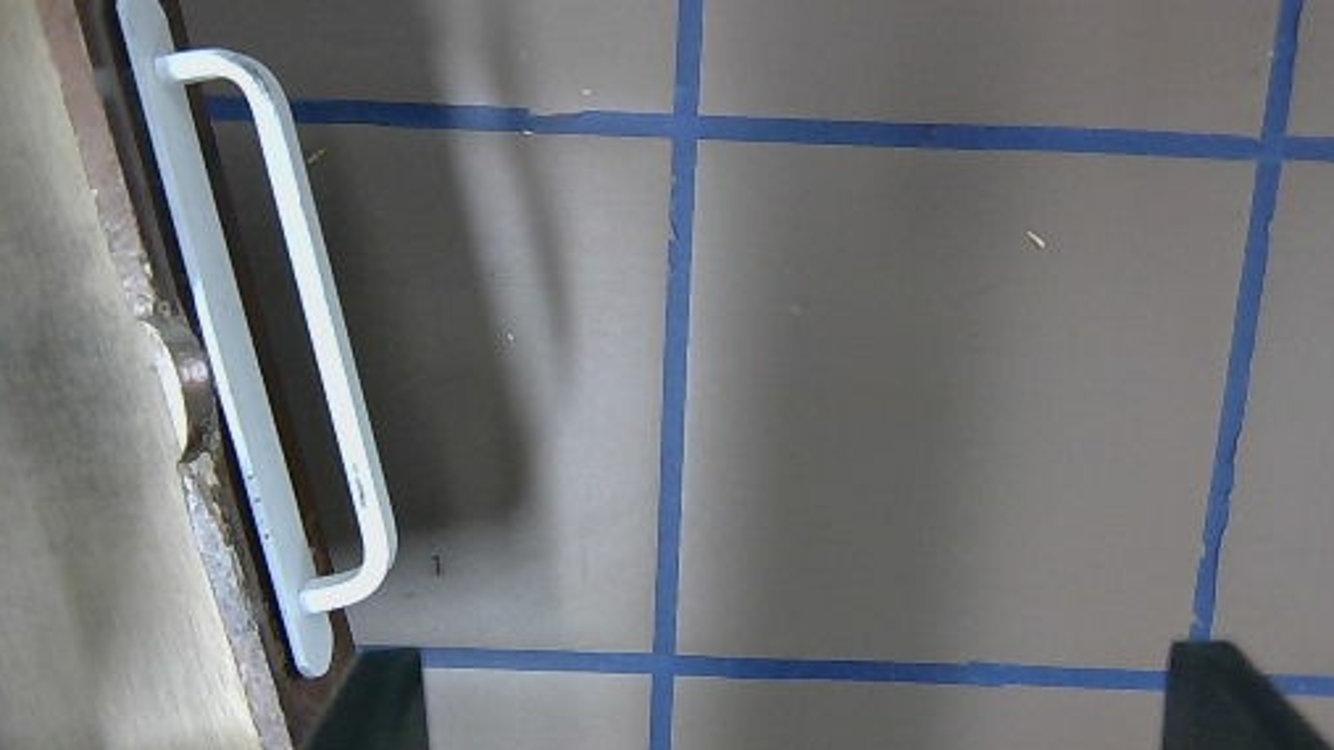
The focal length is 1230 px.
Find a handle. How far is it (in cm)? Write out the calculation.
Pixel: (167, 69)
Edge pixels: (200, 50), (347, 605)
Span in the image = sqrt((347 - 200)^2 + (605 - 50)^2) = 574 px
Physical span ≈ 17.4 cm
Depth = focal length * physical span / span in the image = 1230 * 17.4 / 574 = 37.3 cm
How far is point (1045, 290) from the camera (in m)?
0.512
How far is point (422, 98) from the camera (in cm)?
49.1
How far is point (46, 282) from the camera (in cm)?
44.7
